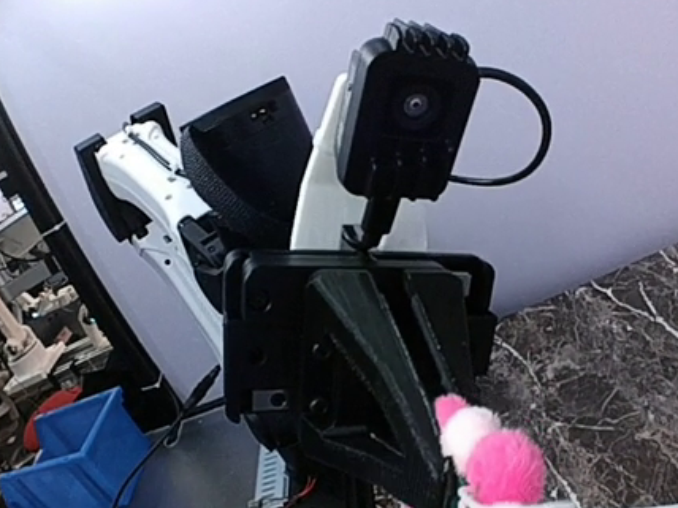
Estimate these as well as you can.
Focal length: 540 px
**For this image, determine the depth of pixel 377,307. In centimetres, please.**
~15.7 cm

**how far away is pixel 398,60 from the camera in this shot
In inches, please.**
~5.7 in

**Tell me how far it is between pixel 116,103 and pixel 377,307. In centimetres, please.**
~60.7 cm

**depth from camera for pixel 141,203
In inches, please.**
~17.0 in

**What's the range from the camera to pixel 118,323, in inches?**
~29.6 in

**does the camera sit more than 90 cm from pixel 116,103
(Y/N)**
N

